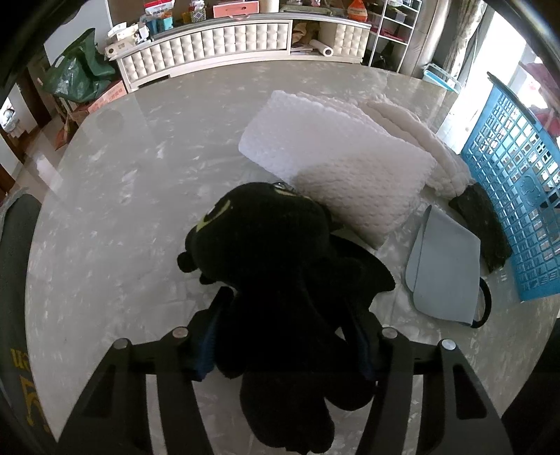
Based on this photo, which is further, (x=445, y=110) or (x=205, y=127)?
(x=445, y=110)

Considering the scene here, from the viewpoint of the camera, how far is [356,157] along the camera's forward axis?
120mm

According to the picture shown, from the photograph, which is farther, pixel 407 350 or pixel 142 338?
pixel 142 338

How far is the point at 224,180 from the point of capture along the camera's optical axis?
0.155 metres

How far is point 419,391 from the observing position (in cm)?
9.4

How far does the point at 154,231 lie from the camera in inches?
5.29

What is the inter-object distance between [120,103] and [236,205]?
333 millimetres

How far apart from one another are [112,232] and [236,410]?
154mm

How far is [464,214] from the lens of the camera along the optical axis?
0.146 meters

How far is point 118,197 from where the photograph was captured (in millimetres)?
145

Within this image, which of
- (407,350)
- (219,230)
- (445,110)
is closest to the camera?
(407,350)

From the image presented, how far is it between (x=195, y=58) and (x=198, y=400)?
58.19 inches

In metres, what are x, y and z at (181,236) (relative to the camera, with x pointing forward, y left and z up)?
(0.134, 0.068, -0.002)

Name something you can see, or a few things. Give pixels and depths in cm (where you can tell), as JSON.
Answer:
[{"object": "basket", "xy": [518, 196]}, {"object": "folded white knitted blanket", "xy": [336, 165], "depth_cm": 12.3}, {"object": "black plush toy", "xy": [266, 238], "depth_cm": 8.7}, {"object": "fluffy white cloth", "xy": [420, 133], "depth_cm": 16.1}, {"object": "grey-blue pouch", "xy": [445, 277], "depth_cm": 12.9}, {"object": "dark cloth", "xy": [487, 228]}]

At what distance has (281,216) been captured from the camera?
0.286 ft

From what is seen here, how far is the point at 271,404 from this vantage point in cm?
6.2

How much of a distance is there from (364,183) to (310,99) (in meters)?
0.077

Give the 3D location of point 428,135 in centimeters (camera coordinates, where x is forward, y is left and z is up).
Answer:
(15.8, -14.2, 9.5)
